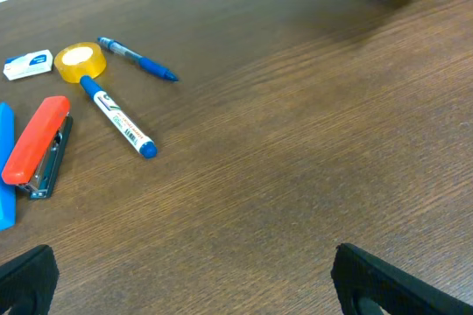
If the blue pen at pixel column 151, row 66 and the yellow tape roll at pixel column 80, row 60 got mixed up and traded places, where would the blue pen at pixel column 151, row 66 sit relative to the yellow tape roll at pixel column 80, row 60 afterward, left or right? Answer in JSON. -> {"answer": "left"}
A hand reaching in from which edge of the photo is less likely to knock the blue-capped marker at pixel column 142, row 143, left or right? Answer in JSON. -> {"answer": "right"}
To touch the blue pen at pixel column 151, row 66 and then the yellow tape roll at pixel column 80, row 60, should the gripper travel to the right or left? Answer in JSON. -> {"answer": "left"}
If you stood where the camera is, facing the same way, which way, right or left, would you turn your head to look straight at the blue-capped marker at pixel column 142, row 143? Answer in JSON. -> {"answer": "left"}
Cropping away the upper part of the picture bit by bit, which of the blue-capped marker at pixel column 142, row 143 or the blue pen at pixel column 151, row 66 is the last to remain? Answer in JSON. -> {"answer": "the blue-capped marker"}
